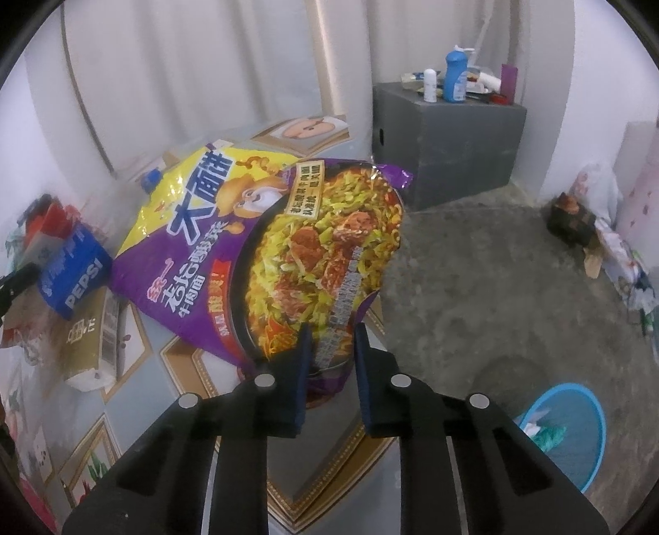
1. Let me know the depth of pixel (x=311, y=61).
about 67.6 centimeters
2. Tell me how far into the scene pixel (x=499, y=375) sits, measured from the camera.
about 44.4 centimeters
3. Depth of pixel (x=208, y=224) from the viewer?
about 14.8 centimeters
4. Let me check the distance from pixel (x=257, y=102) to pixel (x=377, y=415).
about 105.2 centimeters
